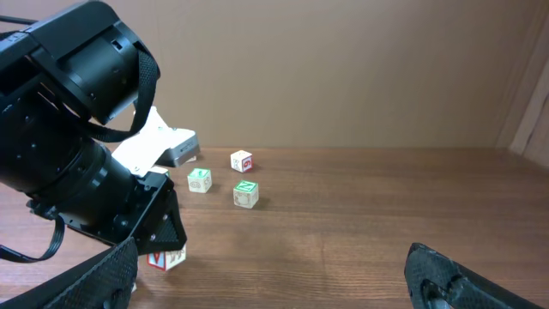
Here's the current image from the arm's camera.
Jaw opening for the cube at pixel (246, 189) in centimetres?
Maybe 3.8 centimetres.
